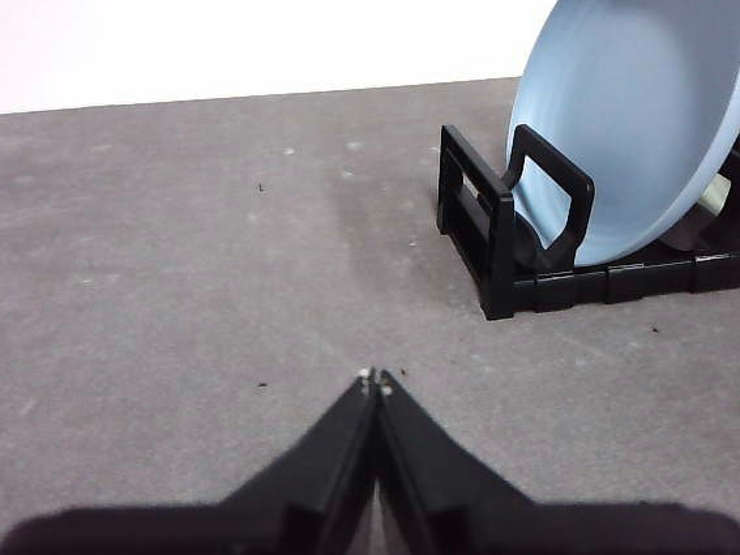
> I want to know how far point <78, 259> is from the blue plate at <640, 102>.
0.377 m
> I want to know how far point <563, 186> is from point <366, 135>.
0.297 m
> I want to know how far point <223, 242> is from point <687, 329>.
0.304 m
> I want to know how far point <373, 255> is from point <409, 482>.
0.327 m
